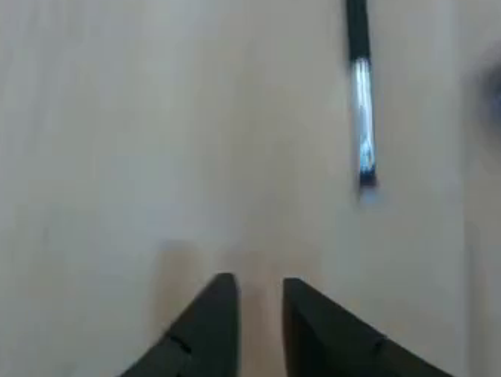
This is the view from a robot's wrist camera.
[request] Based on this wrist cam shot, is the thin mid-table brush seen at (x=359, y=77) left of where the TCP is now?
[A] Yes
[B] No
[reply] B
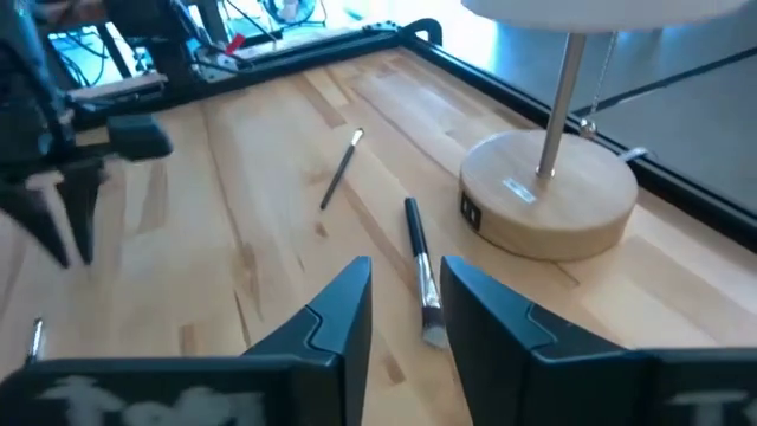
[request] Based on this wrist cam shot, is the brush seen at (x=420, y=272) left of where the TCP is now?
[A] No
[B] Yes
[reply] A
